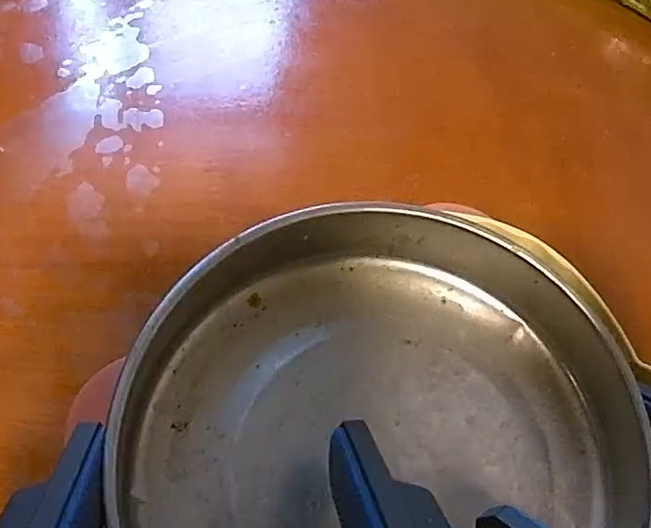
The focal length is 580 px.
Estimate, in the real 3D scene, the distance from point [405, 515] to point [256, 140]. 177mm
What's the distance to point [149, 385] from the camera position? 121mm
How much distance lies between point [647, 224] and point [98, 229], point to point? 260mm
which of point [480, 488] and point [647, 224] does the camera see from farther away point [647, 224]
Is the distance from the camera to point [98, 229] greater than the distance to point [94, 508]? Write 1 for yes and 0 for no. 1
Give me the depth of point [256, 140]. 235mm
Distance, point [480, 488] to point [149, 385]? 88mm
